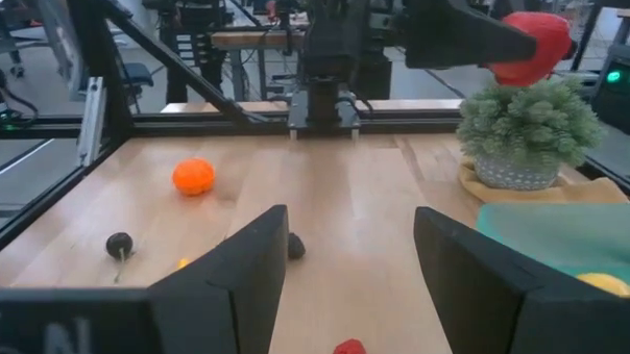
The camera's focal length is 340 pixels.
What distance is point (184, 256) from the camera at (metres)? Roughly 0.343 m
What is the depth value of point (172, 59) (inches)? Roughly 21.2 in
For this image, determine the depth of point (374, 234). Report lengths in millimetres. Roughly 369 mm
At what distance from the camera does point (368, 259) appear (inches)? Roughly 13.2 in
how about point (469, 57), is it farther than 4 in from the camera Yes
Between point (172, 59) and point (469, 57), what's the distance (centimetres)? Roughly 47.0 cm
